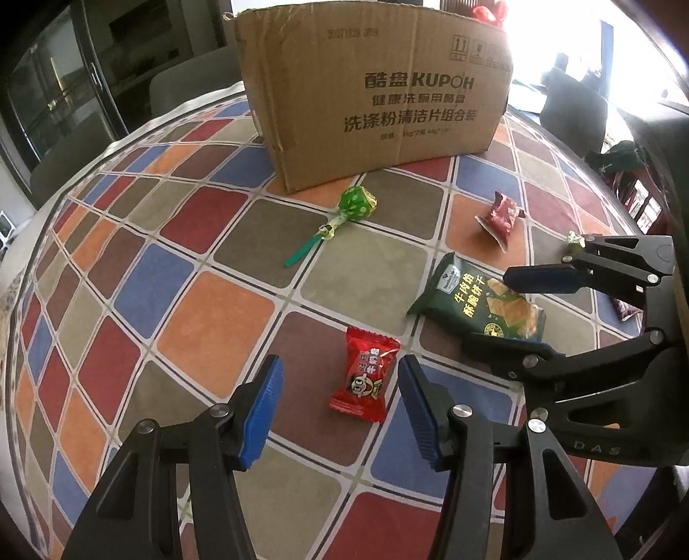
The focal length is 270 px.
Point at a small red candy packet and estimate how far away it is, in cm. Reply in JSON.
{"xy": [366, 375], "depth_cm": 12.1}
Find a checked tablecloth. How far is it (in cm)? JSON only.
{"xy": [194, 328], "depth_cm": 15.1}
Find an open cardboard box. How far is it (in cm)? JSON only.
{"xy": [379, 95], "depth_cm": 14.6}
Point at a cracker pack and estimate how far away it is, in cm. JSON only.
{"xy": [482, 302], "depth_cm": 13.6}
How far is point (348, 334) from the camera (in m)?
0.136
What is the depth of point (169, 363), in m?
0.139
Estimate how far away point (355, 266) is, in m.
0.167
